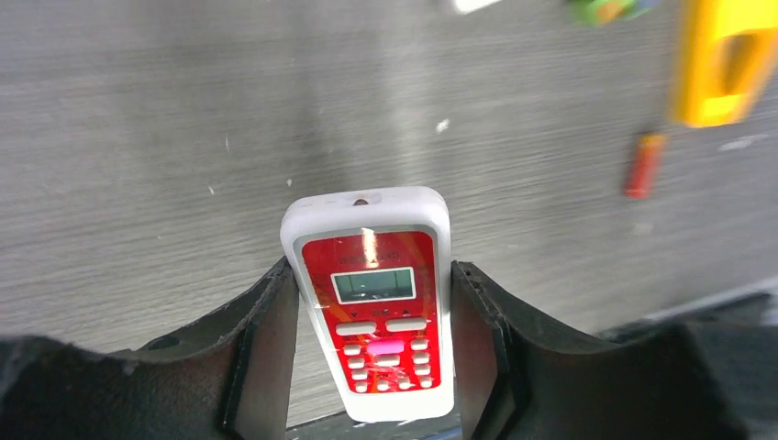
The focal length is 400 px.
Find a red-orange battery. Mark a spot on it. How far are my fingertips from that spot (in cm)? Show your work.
Where the fingertips would meet: at (380, 269), depth ≈ 14.9 cm
Red-orange battery: at (652, 141), depth ≈ 24.1 cm
Forward = object depth − fingertip depth = 24.1 − 14.9 = 9.2 cm
Right of the fingertips ≈ 16.5 cm
Down from the fingertips ≈ -6.7 cm
Distance = √(forward² + right² + down²) = √(9.2² + 16.5² + (-6.7)²) = 20.0 cm
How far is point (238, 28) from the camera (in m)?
0.156
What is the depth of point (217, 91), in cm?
16.4
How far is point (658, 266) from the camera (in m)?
0.312
